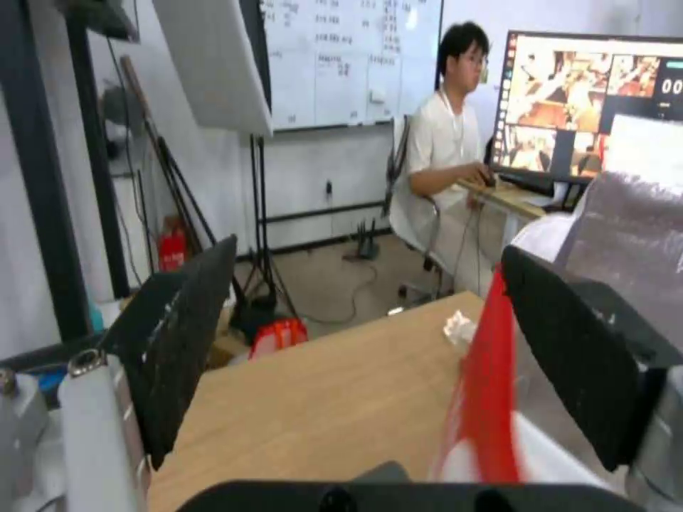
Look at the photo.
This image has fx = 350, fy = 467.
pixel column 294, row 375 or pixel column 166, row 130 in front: Pixel column 294, row 375
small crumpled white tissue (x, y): column 458, row 329
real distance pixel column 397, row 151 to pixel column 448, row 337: 5 ft
